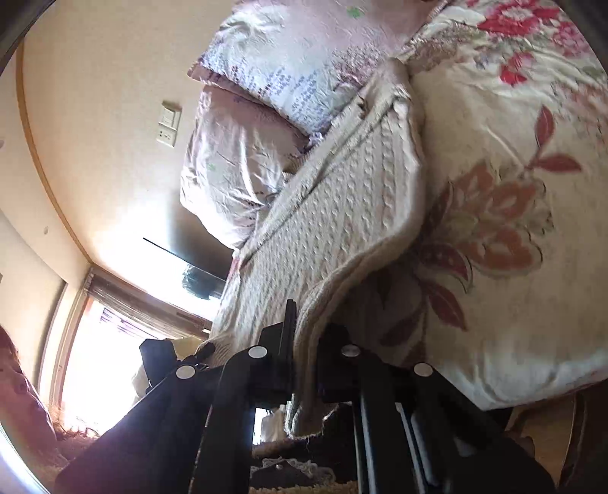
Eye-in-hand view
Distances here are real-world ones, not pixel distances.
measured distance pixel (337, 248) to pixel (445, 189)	4.2 in.
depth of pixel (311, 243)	10.4 in.
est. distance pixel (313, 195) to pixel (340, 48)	11.2 in.
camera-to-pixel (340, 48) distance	11.8 in.
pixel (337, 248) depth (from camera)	8.0 in.
